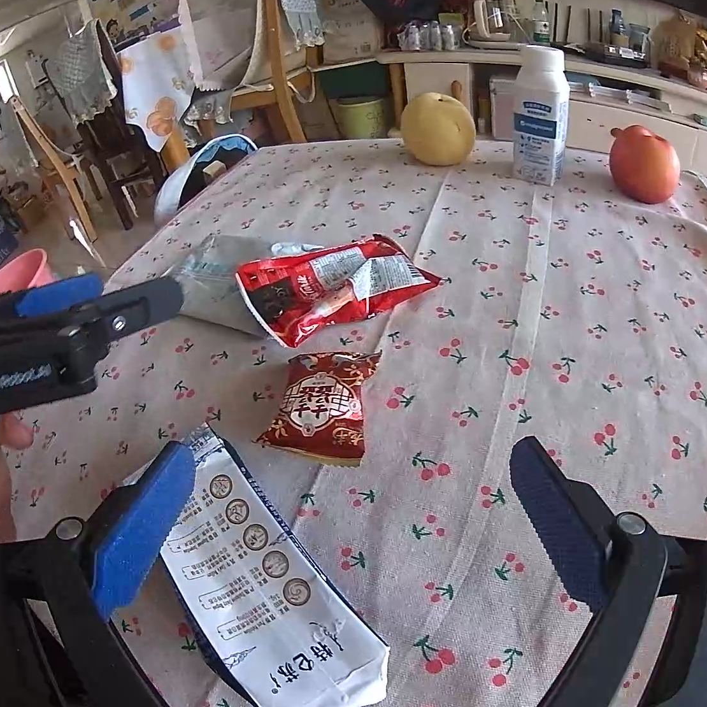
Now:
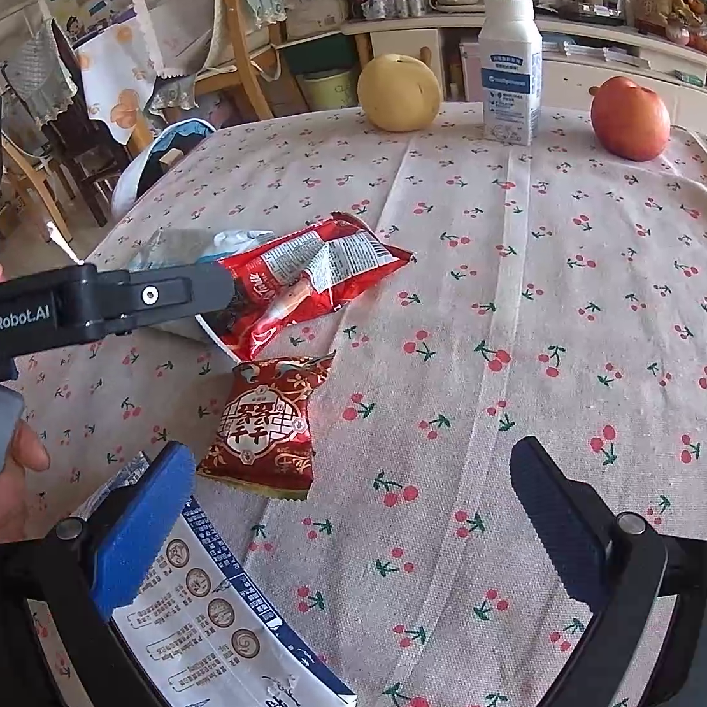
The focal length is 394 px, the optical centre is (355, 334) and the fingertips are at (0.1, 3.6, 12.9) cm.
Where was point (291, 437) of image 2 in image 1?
[347, 415]
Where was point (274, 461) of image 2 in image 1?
[332, 434]
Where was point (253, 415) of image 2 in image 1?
[314, 395]
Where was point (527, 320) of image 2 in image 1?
[543, 335]
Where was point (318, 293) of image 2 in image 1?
[358, 300]
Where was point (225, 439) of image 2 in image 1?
[288, 414]
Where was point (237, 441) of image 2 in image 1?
[300, 415]
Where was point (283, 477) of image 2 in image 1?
[339, 447]
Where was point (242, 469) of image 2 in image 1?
[301, 440]
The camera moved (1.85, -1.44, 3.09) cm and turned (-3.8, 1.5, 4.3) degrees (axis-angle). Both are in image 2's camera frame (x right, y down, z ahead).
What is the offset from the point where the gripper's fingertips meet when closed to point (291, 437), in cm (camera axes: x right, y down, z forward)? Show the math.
In image 1: (347, 415)
Lens distortion: small
Corrected for the turn = (347, 415) rotated by (3.8, -1.5, -4.3) degrees = (342, 389)
Shift in x = 342 - 291 = 51 px
Pixels from centre = 342 - 355 = -13 px
Depth = (focal length × move right - pixels from centre × move ahead) / shift = (394 × 1.85 - (-13) × 3.09) / 51 = (728.9 - (-40.17)) / 51 = 769.07 / 51 = 15.1 cm
Right of the camera ≈ -2.6 cm
Down from the camera ≈ 4.1 cm
Offset = (right, down, depth) - fingertips = (-2.6, 4.1, 15.1) - (0.1, 3.6, 12.9) = (-2.7, 0.5, 2.2) cm
Would the fingertips close on that exact spot? no
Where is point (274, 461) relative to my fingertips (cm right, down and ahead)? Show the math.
In image 1: (332, 434)
Lens distortion: too large to triangulate
Depth by eye ≈ 13.9 cm
Right of the camera ≈ -3.0 cm
Down from the camera ≈ 4.7 cm
Offset = (right, down, depth) - fingertips = (-3.0, 4.7, 13.9) - (0.1, 3.6, 12.9) = (-3.1, 1.1, 1.0) cm
Would the fingertips close on that exact spot? maybe
